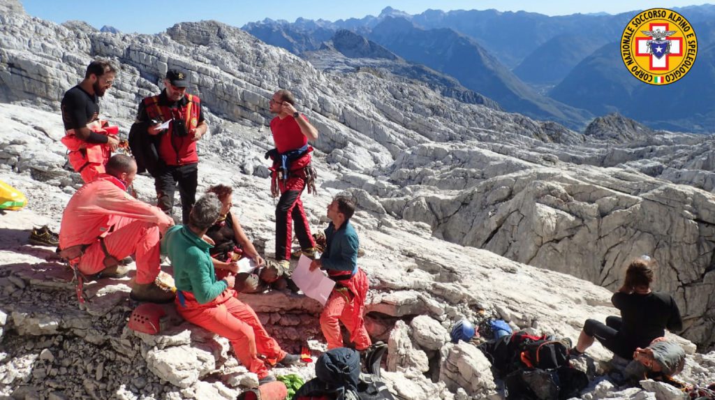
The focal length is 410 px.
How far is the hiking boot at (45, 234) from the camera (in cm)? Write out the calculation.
Edges: (28, 236), (58, 236)
Physical span ≈ 37.9 cm
Apparent span = 58 − 28 = 30 px
Depth = focal length × physical span ÷ apparent span = 410 × 37.9 ÷ 30 = 518.0 cm
